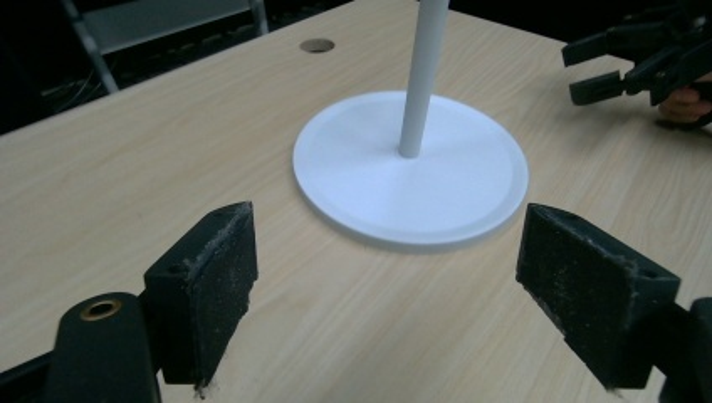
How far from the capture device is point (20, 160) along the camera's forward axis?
13.15 inches

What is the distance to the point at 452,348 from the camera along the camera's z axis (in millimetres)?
217

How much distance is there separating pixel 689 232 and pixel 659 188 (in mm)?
51

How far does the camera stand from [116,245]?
267 millimetres

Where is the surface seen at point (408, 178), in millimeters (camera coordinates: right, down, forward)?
(46, -20, 316)

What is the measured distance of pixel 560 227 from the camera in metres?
0.084

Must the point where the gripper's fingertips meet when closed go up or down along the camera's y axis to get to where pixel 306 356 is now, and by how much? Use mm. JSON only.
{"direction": "down", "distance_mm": 83}

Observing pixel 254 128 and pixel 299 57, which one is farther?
pixel 299 57

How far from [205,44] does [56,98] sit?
0.774m

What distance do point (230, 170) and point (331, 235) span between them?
12.2 cm

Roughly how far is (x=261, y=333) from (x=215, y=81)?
341 mm

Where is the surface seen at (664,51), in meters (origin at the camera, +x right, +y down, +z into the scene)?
(0.270, -0.132, 0.318)

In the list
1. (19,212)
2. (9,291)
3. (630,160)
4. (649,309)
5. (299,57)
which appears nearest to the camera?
(649,309)

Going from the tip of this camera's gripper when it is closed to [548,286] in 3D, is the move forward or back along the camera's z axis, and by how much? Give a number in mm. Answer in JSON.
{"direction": "back", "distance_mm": 25}

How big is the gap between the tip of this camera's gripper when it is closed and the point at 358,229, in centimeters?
15.6

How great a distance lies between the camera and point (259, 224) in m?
0.283

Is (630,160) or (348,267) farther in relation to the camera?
(630,160)

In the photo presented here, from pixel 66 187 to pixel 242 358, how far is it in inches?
9.22

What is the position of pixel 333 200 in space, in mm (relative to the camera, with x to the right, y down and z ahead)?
(-19, -1, 296)

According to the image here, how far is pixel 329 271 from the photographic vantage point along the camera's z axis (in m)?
0.252

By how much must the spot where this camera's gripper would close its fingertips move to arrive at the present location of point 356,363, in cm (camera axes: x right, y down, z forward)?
(-0.9, 8.6, 9.6)

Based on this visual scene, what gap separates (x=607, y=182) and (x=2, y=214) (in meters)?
0.509

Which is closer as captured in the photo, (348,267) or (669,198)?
(348,267)

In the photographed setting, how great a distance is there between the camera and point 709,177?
1.098ft

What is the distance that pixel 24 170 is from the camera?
32.4cm

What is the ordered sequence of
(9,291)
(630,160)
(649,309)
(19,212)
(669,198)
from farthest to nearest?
(630,160), (669,198), (19,212), (9,291), (649,309)

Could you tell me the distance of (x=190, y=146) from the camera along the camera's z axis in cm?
35.6
